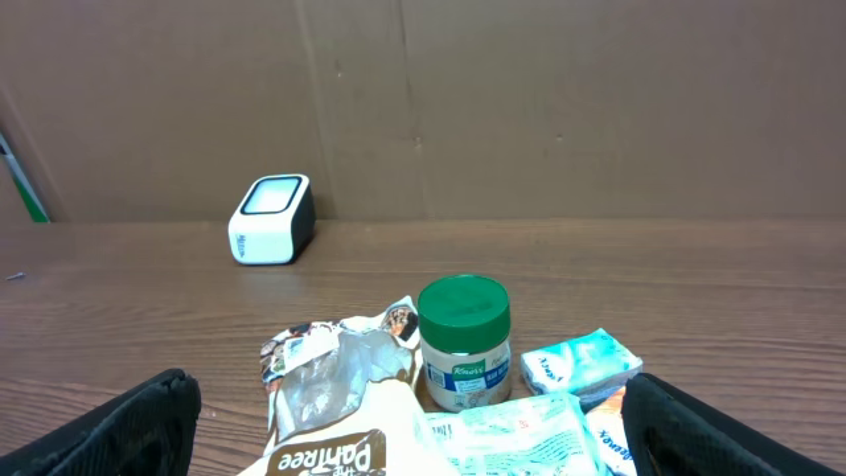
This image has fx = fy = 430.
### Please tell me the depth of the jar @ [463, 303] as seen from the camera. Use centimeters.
From the viewpoint of this photo, the jar @ [463, 303] is 29.8cm away.

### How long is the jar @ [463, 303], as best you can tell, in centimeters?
Measured end to end, the jar @ [463, 303] is approximately 9.3cm.

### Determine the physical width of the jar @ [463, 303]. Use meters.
For the jar @ [463, 303], the width is 0.059m.

